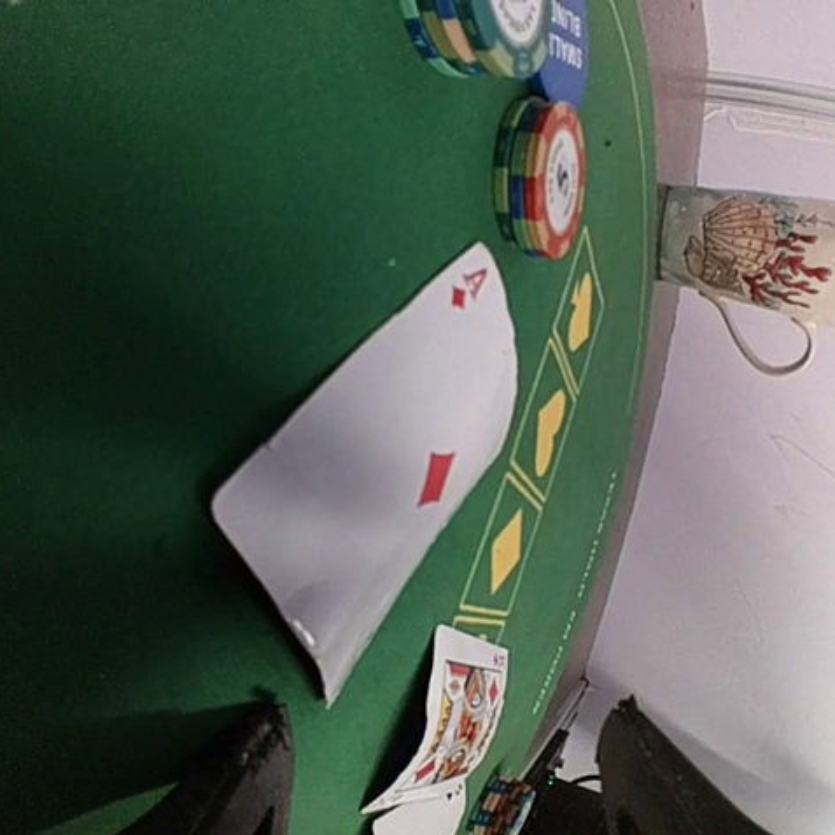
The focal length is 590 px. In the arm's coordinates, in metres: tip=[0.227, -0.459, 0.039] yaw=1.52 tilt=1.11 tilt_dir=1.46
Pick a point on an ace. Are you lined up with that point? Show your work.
Ace: pixel (371, 464)
Spot straight below the gripper: (330, 688)
Offset right in the picture: about 0.019 m
Offset up in the picture: about 0.040 m
Picture right, in the arm's axes = (cos(yaw), sin(yaw)) = (cos(1.52), sin(1.52)) = (0.051, 0.999)
Picture up, in the arm's axes = (-sin(yaw), cos(yaw)) = (-0.999, 0.051)
Move = offset right * picture right + offset up * picture up = 0.019 * (0.051, 0.999) + 0.040 * (-0.999, 0.051) = (-0.039, 0.021) m
Goal = tip + move = (0.227, -0.459) + (-0.039, 0.021) = (0.188, -0.438) m
Distance to move = sqrt((-0.039)^2 + 0.021^2) = 0.044 m
Lined up (within 0.02 m)? 0.044 >= 0.02, so no
